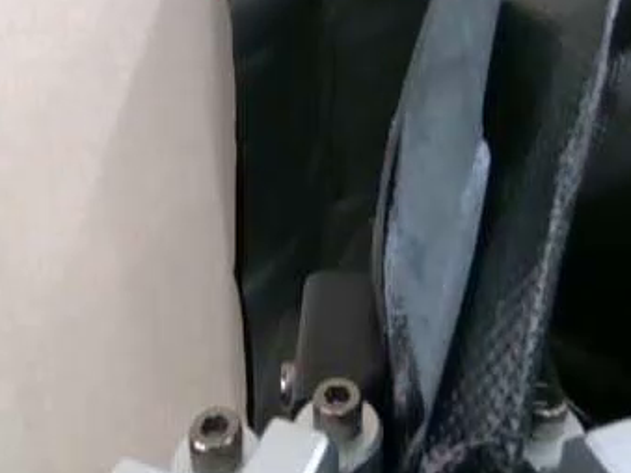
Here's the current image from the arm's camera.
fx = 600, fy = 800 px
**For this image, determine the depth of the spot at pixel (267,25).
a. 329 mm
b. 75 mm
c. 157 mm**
a

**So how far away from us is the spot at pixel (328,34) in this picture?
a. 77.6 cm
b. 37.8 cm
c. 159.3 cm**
b

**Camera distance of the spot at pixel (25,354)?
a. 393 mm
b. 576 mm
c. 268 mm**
a

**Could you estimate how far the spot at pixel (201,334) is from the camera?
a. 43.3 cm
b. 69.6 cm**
a

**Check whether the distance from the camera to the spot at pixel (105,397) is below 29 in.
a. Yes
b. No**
a

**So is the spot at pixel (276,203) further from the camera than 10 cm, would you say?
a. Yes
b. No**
a

